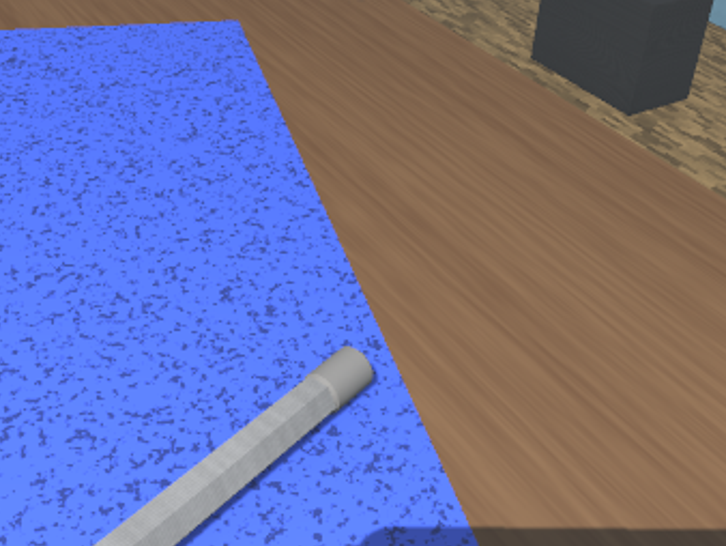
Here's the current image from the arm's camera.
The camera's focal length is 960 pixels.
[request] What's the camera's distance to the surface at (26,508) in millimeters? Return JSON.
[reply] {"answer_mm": 194}
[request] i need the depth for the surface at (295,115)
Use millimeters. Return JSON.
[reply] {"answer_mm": 329}
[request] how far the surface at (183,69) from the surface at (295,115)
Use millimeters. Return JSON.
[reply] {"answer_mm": 51}
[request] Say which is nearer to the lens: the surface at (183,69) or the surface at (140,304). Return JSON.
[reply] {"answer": "surface at (140,304)"}
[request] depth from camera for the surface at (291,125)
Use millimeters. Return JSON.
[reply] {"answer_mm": 322}
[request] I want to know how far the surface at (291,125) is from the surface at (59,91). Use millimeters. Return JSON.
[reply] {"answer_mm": 80}
